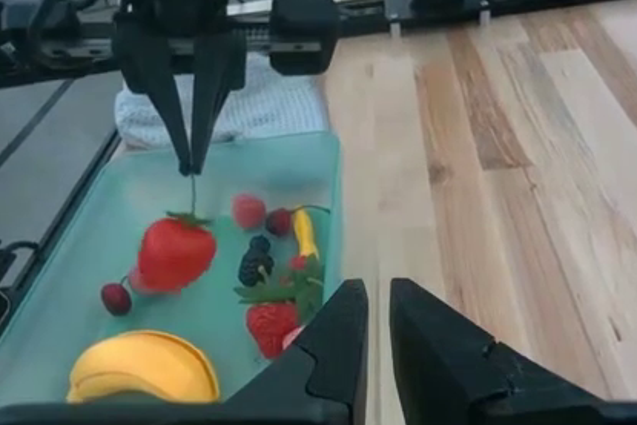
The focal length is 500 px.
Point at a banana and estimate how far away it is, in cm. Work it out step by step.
Pixel: (146, 361)
Opposite edges: (74, 366), (211, 366)
Apparent size = 211 - 74 = 137 px
True size ≈ 8.2 cm
Depth = focal length × true size / apparent size = 500 × 8.2 / 137 = 29.9 cm
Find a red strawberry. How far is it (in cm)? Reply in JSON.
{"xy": [272, 318], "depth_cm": 25.5}
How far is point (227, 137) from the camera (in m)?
0.48
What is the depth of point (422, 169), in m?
0.42
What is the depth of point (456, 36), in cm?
59.2
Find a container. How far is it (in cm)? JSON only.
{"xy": [283, 169], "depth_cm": 40.1}
